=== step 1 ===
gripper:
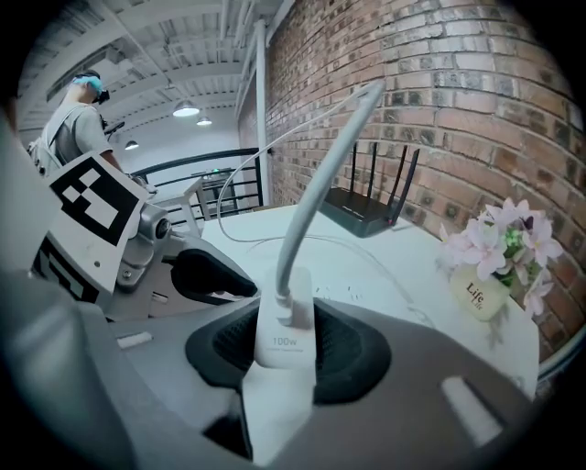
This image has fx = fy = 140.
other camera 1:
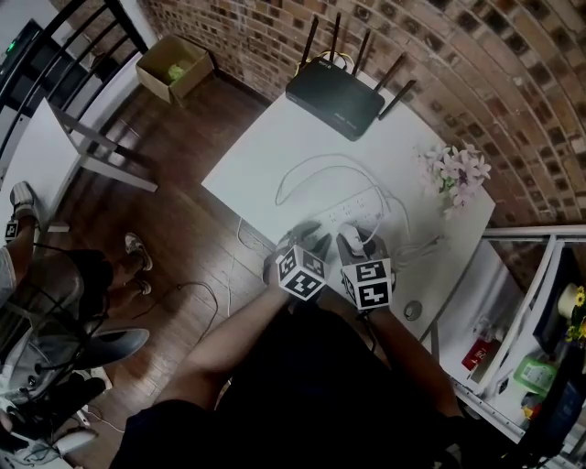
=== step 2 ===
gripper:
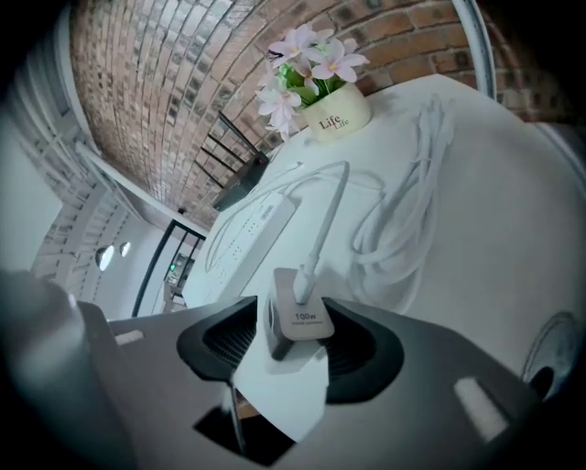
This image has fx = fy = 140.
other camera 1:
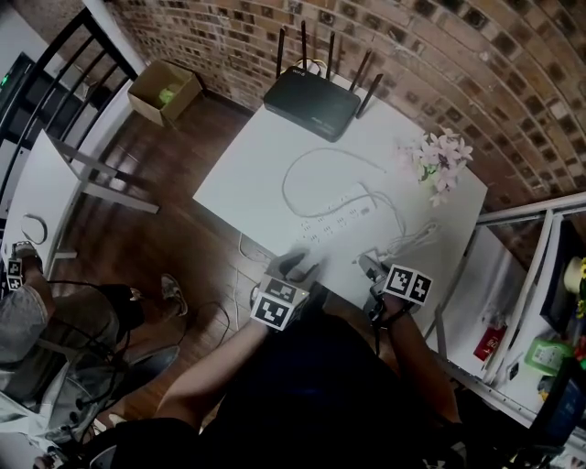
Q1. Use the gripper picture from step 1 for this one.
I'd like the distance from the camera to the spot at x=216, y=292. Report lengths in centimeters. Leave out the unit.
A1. 15.4

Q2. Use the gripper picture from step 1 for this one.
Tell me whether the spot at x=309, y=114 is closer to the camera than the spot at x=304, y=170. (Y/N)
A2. Y

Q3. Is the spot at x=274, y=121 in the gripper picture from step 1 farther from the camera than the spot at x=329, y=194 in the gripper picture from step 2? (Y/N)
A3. Y

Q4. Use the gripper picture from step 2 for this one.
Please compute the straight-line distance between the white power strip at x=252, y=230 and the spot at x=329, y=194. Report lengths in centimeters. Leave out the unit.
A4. 11.6

